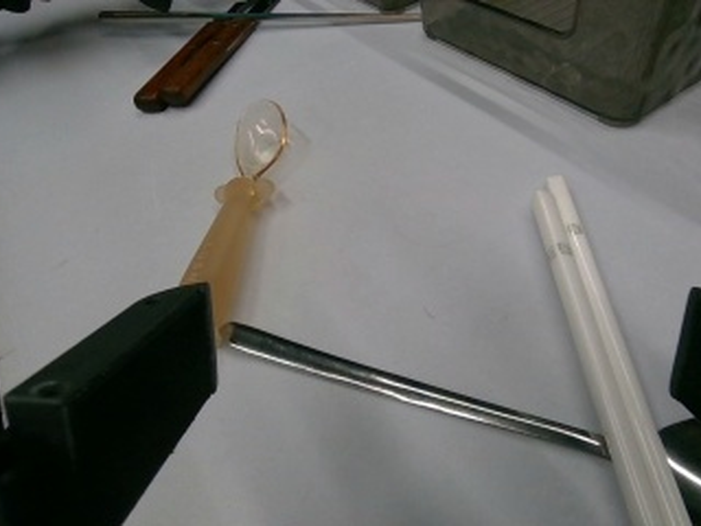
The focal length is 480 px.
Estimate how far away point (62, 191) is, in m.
0.240
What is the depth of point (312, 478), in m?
0.133
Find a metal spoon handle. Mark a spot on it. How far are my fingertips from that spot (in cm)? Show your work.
Where the fingertips would meet: at (431, 291), depth ≈ 11.2 cm
Metal spoon handle: at (250, 340), depth ≈ 16.4 cm
Ahead = object depth - fingertip depth = 16.4 - 11.2 = 5.2 cm
Right of the fingertips ≈ -5.8 cm
Down from the fingertips ≈ 2.0 cm
Total distance = √(ahead² + right² + down²) = √(5.2² + (-5.8)² + 2.0²) = 8.0 cm
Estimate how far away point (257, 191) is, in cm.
20.5
